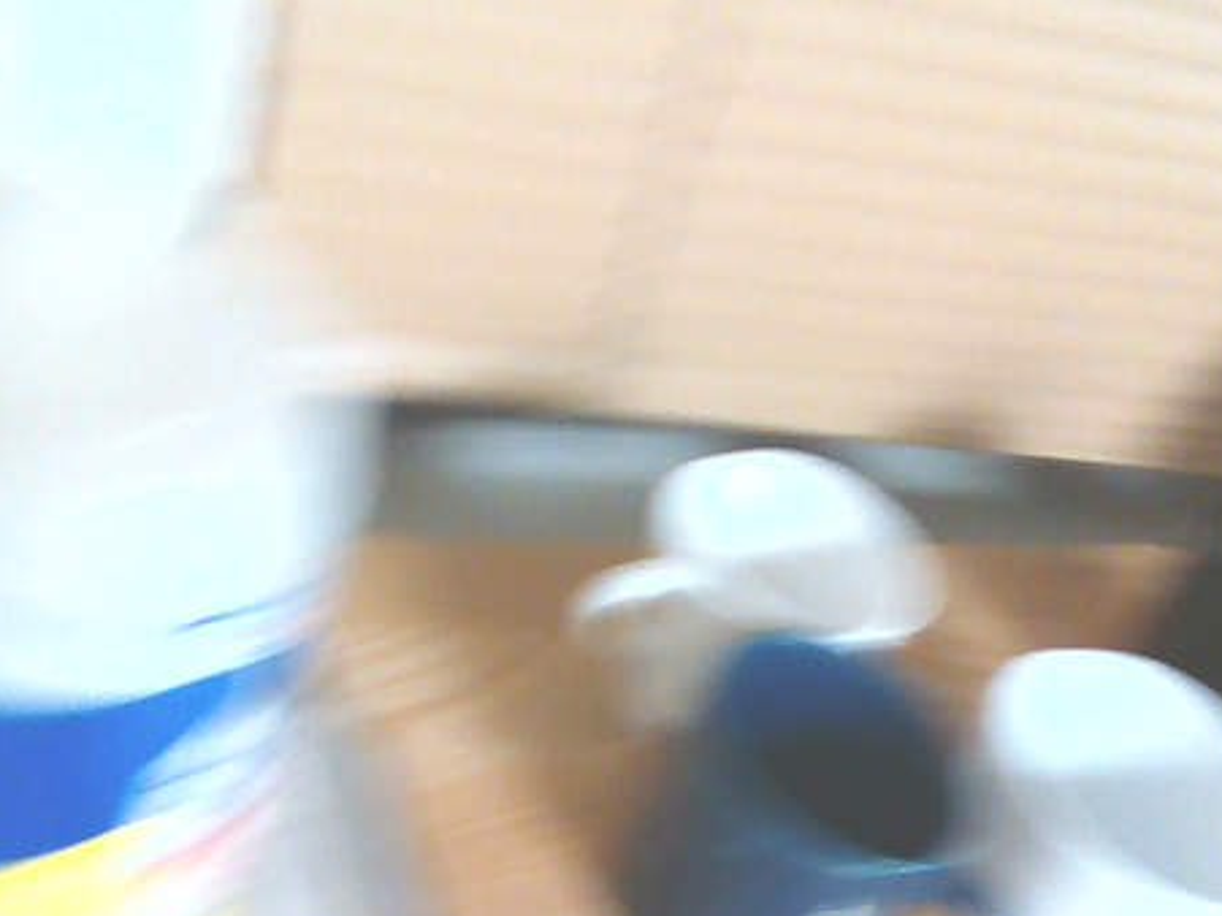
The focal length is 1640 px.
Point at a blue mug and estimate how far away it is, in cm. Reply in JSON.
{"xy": [749, 855], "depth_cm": 44.8}
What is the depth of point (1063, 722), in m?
0.566
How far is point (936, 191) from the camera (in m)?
0.673
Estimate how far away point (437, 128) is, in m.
0.579
